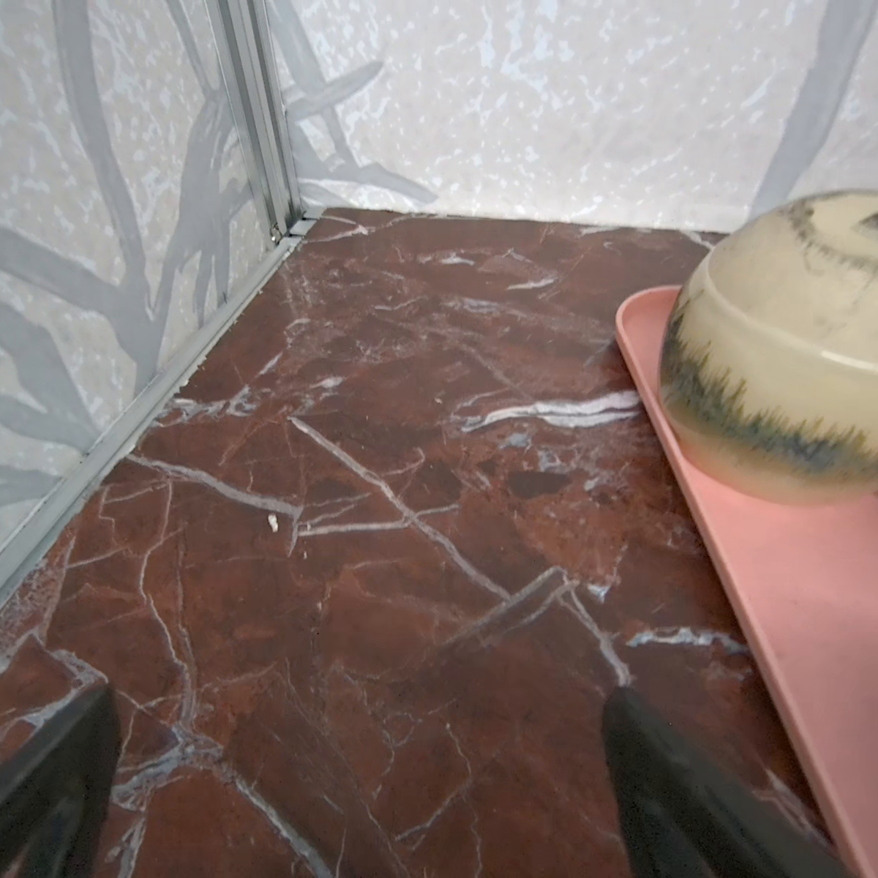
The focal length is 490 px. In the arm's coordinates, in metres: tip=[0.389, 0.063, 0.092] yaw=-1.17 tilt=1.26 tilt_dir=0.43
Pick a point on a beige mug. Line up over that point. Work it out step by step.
Beige mug: at (837, 342)
Going straight down, the gripper lands at: (389, 815)
Gap right in the picture ~ 0.149 m
Gap up in the picture ~ 0.094 m
Picture right, in the arm's axes = (cos(yaw), sin(yaw)) = (cos(-1.17), sin(-1.17)) = (0.390, -0.921)
Picture up, in the arm's axes = (-sin(yaw), cos(yaw)) = (0.921, 0.390)
Move = gap right * picture right + gap up * picture up = 0.149 * (0.390, -0.921) + 0.094 * (0.921, 0.390) = (0.145, -0.101) m
Target = tip + move = (0.389, 0.063) + (0.145, -0.101) = (0.534, -0.038) m
Distance to move = sqrt(0.145**2 + (-0.101)**2) = 0.177 m
Already lined up (within 0.02 m)? 0.177 >= 0.02, so no
